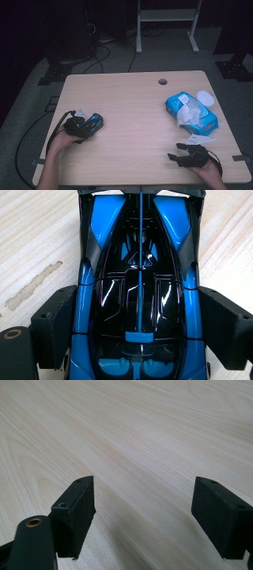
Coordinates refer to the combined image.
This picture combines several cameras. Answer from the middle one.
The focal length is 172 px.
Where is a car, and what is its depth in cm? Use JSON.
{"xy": [140, 285], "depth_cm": 6.9}
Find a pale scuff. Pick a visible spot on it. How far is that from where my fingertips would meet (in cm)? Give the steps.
Where the fingertips would meet: at (134, 296), depth ~ 11.4 cm
Pale scuff: at (33, 286), depth ~ 11.5 cm
Ahead = object depth - fingertip depth = 11.5 - 11.4 = 0.1 cm
Right of the fingertips ~ -6.8 cm
Down from the fingertips ~ -0.6 cm
Distance = sqrt(ahead**2 + right**2 + down**2) = sqrt(0.1**2 + (-6.8)**2 + (-0.6)**2) = 6.8 cm
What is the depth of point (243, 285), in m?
0.111
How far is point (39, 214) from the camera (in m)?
0.131
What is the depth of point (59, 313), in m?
0.064
